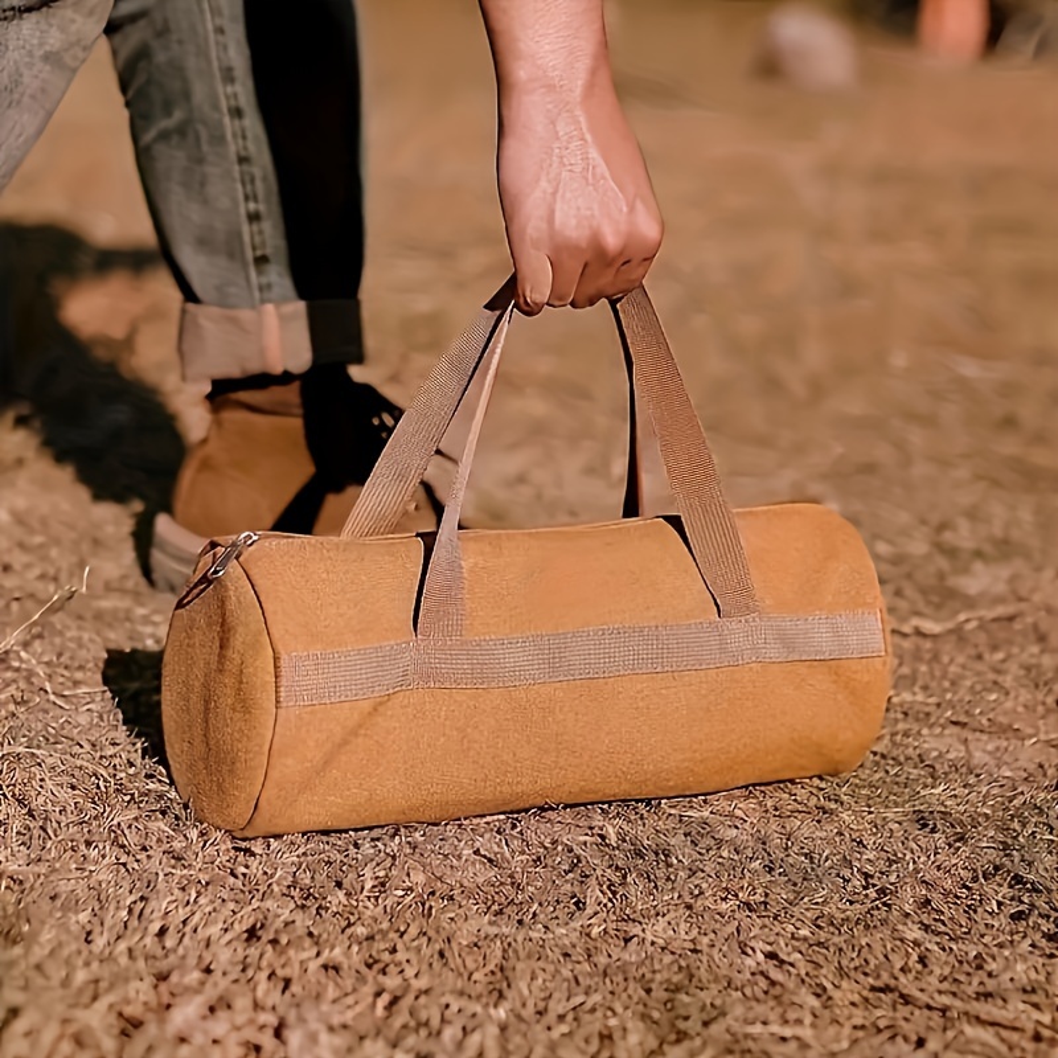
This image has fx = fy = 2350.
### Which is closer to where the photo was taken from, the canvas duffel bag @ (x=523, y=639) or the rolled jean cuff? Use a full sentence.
Out of the canvas duffel bag @ (x=523, y=639) and the rolled jean cuff, closest to the camera is the canvas duffel bag.

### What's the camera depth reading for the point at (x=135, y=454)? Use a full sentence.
The point at (x=135, y=454) sits 2.04 metres from the camera.

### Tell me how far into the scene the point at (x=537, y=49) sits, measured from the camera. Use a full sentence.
From the viewpoint of this photo, the point at (x=537, y=49) is 1.34 metres away.

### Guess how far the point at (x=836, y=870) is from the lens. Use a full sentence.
The camera is separated from the point at (x=836, y=870) by 1.40 metres.

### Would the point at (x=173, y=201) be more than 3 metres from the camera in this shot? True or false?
False.

